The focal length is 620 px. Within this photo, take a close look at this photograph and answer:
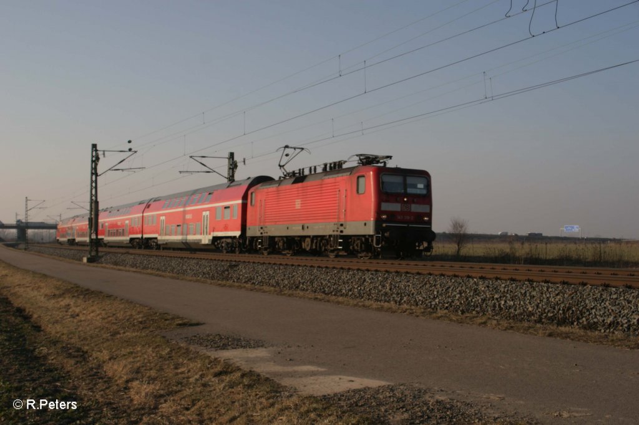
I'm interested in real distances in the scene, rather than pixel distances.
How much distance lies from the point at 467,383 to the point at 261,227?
79.3 ft

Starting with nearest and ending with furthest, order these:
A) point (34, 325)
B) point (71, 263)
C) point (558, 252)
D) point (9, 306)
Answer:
1. point (34, 325)
2. point (9, 306)
3. point (558, 252)
4. point (71, 263)

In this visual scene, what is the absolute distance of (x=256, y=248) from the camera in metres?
32.2

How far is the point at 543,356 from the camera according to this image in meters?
8.30

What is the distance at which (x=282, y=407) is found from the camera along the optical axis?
250 inches

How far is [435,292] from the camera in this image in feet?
45.0

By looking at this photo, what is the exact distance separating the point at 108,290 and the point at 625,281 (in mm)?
14806

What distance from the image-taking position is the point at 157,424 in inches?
267

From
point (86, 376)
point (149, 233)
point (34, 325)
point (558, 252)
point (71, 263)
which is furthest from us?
point (149, 233)

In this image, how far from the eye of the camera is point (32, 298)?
21.5 m

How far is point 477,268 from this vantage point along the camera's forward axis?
17.7 m

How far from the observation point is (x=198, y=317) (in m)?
12.9

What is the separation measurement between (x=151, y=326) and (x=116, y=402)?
14.1 feet

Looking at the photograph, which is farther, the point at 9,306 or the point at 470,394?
the point at 9,306

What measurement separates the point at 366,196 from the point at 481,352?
14.4 m

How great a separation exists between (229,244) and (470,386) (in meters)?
29.1

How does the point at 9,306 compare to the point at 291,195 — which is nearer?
the point at 9,306

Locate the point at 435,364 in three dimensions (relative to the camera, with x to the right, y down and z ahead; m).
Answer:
(1.49, 1.96, 7.97)

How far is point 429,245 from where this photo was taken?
23.6 meters

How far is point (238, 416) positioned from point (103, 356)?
4945 millimetres

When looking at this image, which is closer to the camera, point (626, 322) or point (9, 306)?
point (626, 322)

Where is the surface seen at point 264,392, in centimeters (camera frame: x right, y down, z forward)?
(-61, 202, 692)

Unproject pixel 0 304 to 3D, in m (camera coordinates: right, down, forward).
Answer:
(-11.01, 3.18, 21.36)
